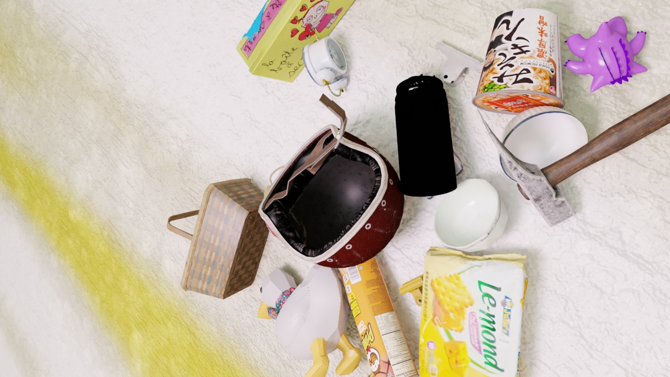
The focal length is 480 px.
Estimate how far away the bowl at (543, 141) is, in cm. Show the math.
Edge pixels: (511, 153), (575, 117)
True span across the line of sight ≈ 10.6 cm
Apparent span = √((575 − 511)² + (153 − 117)²) = 73 px
Distance = focal length × true span ÷ apparent span = 480 × 10.6 ÷ 73 = 69.7 cm
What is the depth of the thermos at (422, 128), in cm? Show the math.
Edge pixels: (421, 75), (429, 196)
True span across the line of sight ≈ 19.6 cm
Apparent span = √((429 − 421)² + (196 − 75)²) = 121 px
Distance = focal length × true span ÷ apparent span = 480 × 19.6 ÷ 121 = 77.8 cm
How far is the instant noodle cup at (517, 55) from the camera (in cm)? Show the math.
Edge pixels: (517, 9), (517, 113)
True span across the line of sight ≈ 14.8 cm
Apparent span = 113 − 9 = 104 px
Distance = focal length × true span ÷ apparent span = 480 × 14.8 ÷ 104 = 68.3 cm
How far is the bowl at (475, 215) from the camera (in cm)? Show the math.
Edge pixels: (434, 216), (508, 216)
True span across the line of sight ≈ 11.4 cm
Apparent span = 508 − 434 = 74 px
Distance = focal length × true span ÷ apparent span = 480 × 11.4 ÷ 74 = 73.9 cm
